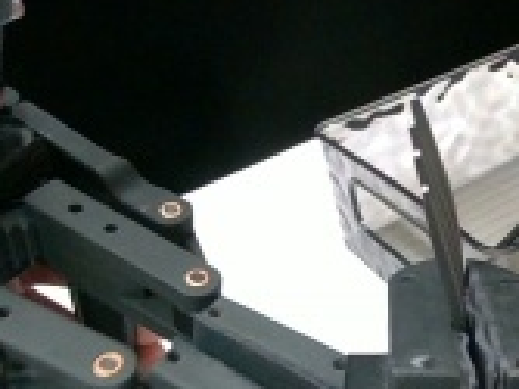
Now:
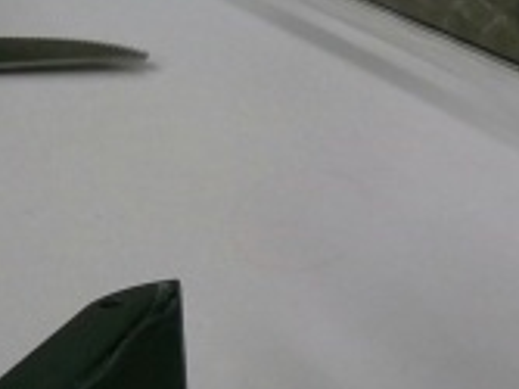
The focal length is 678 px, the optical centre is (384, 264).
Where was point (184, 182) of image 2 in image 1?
out of view
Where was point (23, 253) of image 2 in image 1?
out of view
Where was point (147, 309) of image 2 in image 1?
on the gripper
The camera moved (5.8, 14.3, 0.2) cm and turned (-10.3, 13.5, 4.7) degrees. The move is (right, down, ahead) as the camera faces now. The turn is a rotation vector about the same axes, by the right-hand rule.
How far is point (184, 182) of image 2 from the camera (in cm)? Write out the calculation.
In image 1: out of view, so can't triangulate
Estimated depth ≈ 20.1 cm
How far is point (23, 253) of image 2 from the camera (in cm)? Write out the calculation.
In image 1: out of view, so can't triangulate
Estimated depth ≈ 18.7 cm
